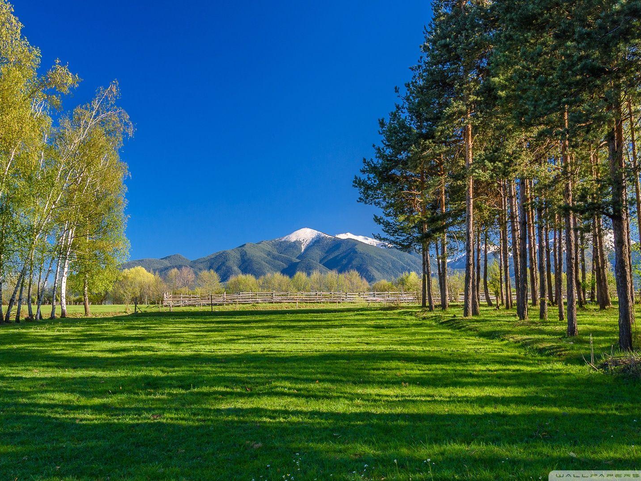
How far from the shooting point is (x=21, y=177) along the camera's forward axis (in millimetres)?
22661

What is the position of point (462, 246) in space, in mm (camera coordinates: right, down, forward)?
(9623, 425, 28400)

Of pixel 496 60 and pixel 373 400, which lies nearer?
pixel 373 400

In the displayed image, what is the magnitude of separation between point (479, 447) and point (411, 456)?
0.87m

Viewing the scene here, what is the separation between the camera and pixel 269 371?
938 cm

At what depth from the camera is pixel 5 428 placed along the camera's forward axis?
18.4 ft

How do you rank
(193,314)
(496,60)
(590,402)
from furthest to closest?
1. (193,314)
2. (496,60)
3. (590,402)

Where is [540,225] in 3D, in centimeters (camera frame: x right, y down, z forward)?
(1037, -73, 2009)

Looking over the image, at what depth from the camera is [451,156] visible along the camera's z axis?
1023 inches

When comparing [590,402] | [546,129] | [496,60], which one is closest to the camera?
[590,402]

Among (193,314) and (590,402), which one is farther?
(193,314)

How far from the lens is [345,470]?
4.38m

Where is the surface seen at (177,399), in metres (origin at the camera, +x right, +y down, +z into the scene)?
(-2.71, 2.99, 7.18)

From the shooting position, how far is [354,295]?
5105 centimetres

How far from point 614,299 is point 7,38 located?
49426 millimetres

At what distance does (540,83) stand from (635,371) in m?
7.17

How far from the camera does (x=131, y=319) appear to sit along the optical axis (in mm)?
28889

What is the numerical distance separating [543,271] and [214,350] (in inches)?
637

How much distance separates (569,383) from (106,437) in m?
8.26

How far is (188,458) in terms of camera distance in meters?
4.74

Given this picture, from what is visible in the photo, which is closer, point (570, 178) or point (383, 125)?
point (570, 178)

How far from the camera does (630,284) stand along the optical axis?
35.1 ft

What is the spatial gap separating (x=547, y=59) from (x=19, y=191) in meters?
26.8
